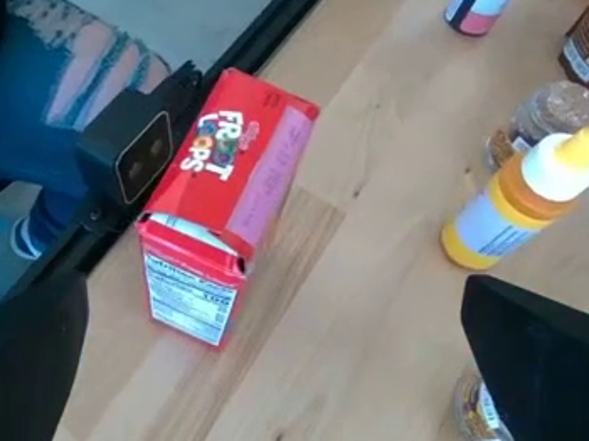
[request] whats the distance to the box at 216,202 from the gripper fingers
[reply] 70 mm.
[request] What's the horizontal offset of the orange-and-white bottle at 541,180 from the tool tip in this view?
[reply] 125 mm right.
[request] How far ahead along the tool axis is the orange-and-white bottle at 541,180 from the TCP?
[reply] 129 mm.
